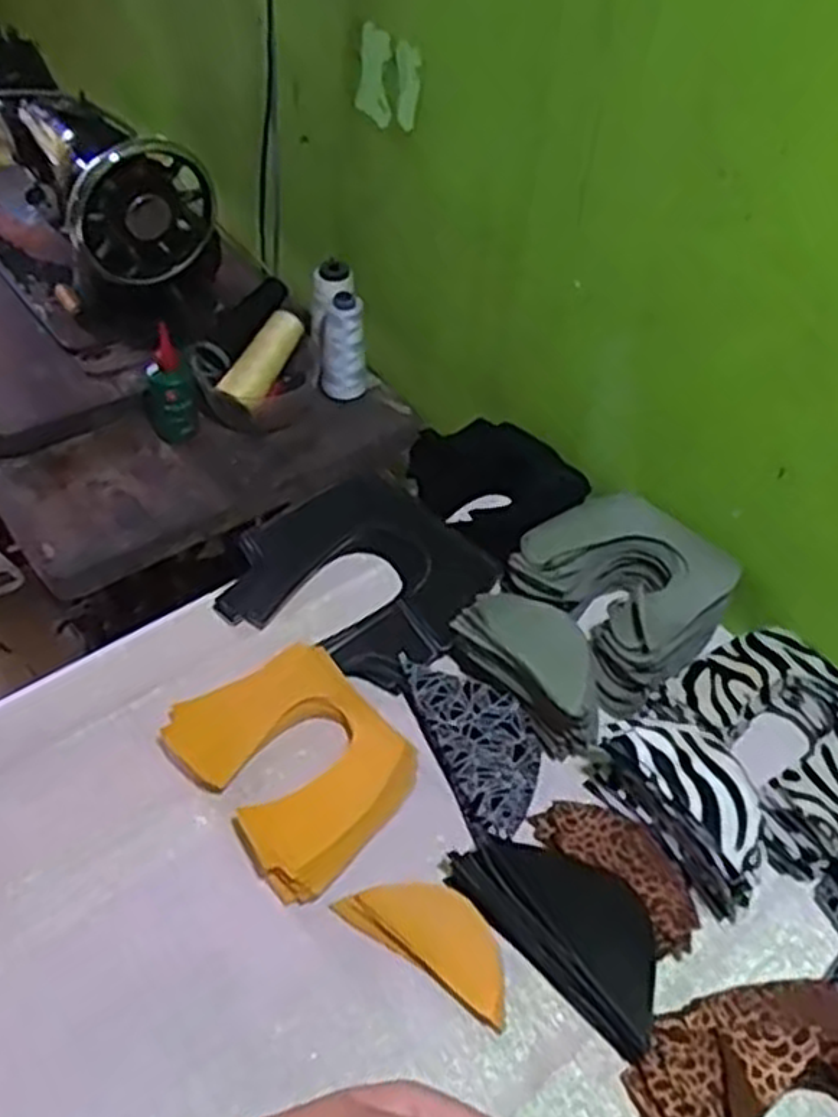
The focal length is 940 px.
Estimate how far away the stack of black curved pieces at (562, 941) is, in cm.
58.8
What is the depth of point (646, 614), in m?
0.736
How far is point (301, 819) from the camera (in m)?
0.635
